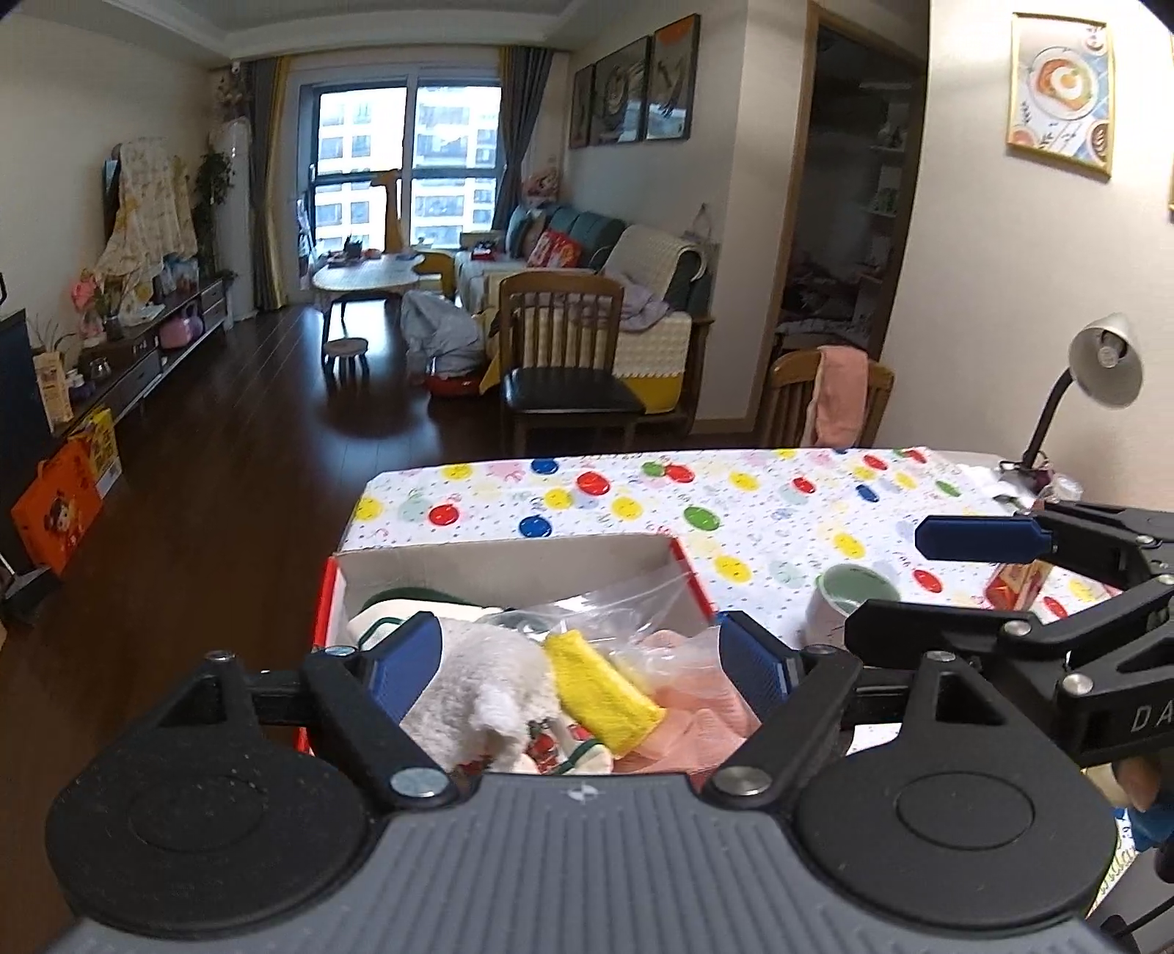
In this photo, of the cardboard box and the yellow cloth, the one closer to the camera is the yellow cloth.
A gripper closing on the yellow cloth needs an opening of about 1.7 inches.
